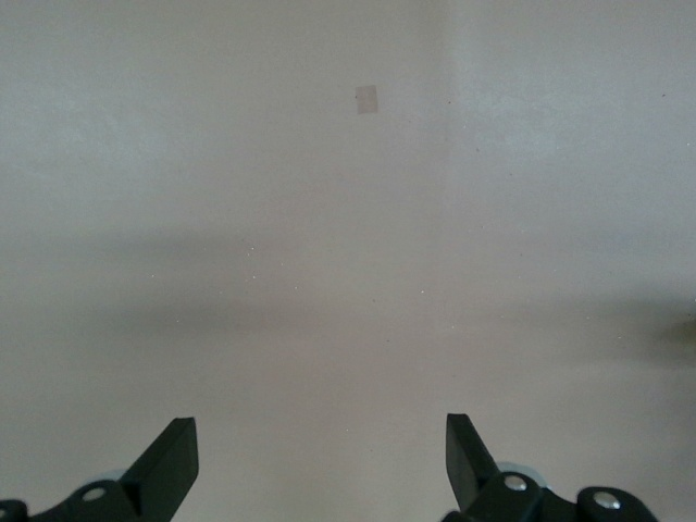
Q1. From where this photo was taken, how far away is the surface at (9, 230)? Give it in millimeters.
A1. I'd say 514 mm.

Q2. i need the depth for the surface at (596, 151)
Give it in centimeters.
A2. The depth is 50.0 cm.

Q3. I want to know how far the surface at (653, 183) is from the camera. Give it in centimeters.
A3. I'd estimate 50.9 cm.

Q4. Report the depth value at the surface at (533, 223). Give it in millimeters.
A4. The surface at (533, 223) sits about 518 mm away.

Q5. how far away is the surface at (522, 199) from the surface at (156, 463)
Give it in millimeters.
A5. Somewhere around 493 mm.

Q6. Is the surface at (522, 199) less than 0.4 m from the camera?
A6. nope

